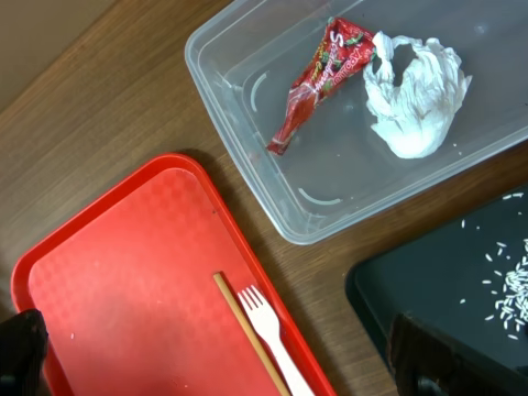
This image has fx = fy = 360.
<question>Does a band rising from the image's bottom edge touch the fork seen at (262,317) before it touches the red wrapper seen at (343,55)?</question>
<answer>yes</answer>
<question>Supposing the image were spun a quarter turn four times, would the stick seen at (218,278) lie to the left or right of the red wrapper seen at (343,55)?</question>
<answer>left</answer>
<question>Which way, leftward or rightward in the camera's view, must the stick seen at (218,278) be slid to knock into the red wrapper seen at (343,55)?</question>
<answer>rightward</answer>
<question>Is 'go left' good advice for getting the gripper to the fork seen at (262,317), judging by the camera view?</question>
<answer>no</answer>
